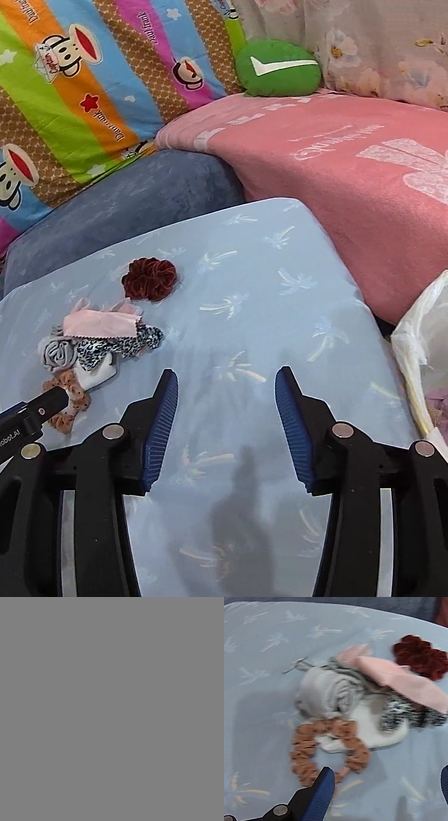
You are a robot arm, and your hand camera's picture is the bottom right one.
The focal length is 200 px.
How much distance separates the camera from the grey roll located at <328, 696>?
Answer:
6.9 inches
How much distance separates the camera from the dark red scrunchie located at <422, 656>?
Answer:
10.1 inches
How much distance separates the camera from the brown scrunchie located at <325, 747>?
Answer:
7.7 inches
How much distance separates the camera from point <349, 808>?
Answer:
6.7 inches
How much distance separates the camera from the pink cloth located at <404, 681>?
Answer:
7.0 inches
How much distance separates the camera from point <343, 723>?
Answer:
7.5 inches
